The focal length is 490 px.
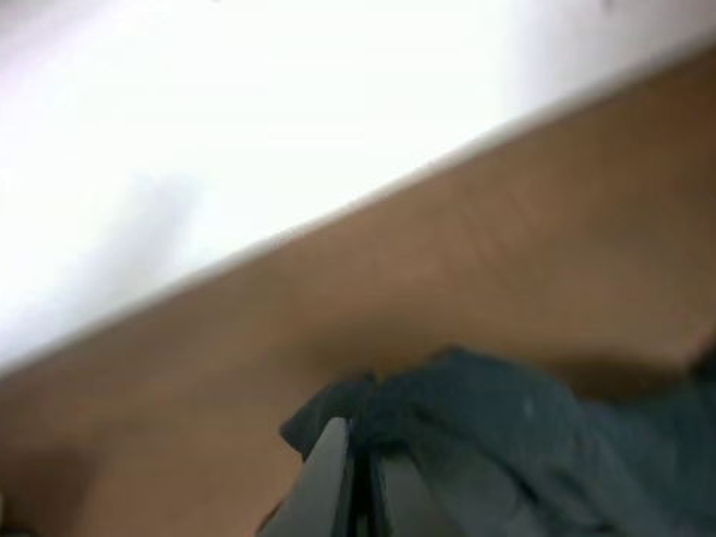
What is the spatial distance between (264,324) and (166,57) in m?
0.316

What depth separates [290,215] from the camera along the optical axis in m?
0.656

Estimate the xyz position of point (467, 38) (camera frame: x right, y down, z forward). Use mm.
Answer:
(116, -243, 507)

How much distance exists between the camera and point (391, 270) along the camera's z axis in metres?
0.576

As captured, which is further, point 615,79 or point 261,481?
point 615,79

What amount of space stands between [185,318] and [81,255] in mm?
147

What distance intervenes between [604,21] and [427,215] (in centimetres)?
29.7

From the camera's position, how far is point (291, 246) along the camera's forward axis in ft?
2.079

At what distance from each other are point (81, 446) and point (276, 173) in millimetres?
428

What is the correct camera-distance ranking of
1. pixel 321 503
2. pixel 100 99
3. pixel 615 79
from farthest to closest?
1. pixel 615 79
2. pixel 100 99
3. pixel 321 503

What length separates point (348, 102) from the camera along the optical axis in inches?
20.79

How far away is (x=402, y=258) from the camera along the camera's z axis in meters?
0.578

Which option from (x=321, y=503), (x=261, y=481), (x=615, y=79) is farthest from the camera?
(x=615, y=79)

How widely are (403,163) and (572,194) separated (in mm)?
209

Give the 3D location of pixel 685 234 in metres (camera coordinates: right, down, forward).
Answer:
(0.336, -0.035, 0.491)

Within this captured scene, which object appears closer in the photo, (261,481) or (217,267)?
(261,481)

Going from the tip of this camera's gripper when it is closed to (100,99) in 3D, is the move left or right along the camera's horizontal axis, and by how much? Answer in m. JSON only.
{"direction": "left", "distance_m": 0.232}

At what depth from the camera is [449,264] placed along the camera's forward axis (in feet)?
1.828

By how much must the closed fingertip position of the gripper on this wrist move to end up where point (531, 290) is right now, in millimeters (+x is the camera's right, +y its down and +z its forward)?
(186, -11, 422)

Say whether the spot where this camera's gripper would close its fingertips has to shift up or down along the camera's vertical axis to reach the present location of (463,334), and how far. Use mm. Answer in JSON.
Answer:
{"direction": "down", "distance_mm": 37}

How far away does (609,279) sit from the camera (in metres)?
0.497

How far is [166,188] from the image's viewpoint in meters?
0.549

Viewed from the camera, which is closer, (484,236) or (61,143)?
(61,143)

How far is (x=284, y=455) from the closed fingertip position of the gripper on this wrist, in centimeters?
47.4

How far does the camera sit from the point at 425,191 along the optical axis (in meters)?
0.603

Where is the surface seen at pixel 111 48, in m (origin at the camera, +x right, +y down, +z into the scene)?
(-0.205, -0.183, 0.398)

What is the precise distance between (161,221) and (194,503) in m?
0.330
